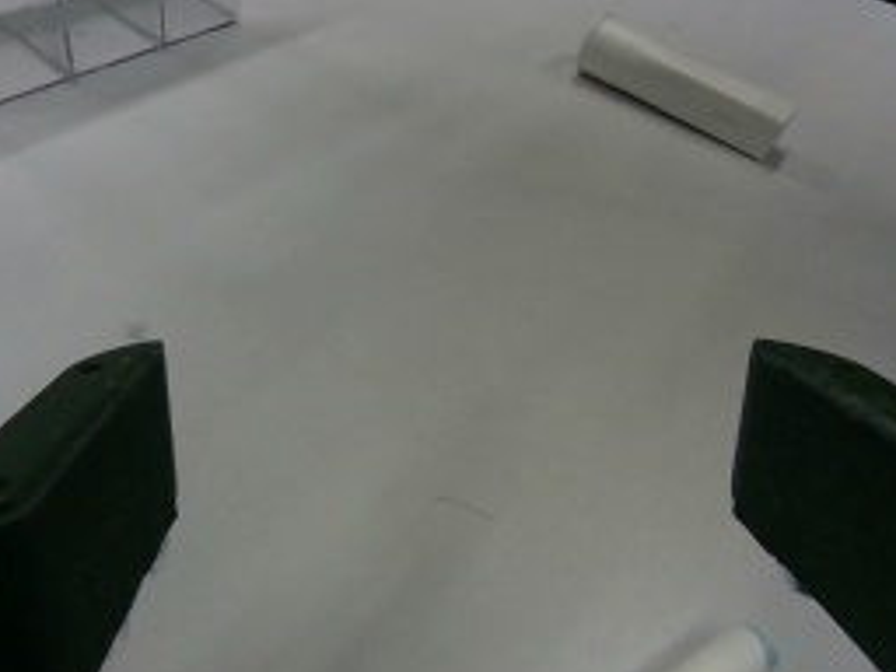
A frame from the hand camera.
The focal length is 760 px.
- The white tube @ <624, 57> less wide than 41 millimetres? (Y/N)
- Y.
- Give the depth of the white tube @ <624, 57> relative to the camera.
- 317 millimetres.
- How much length does the white tube @ <624, 57> have?
- 85 millimetres.
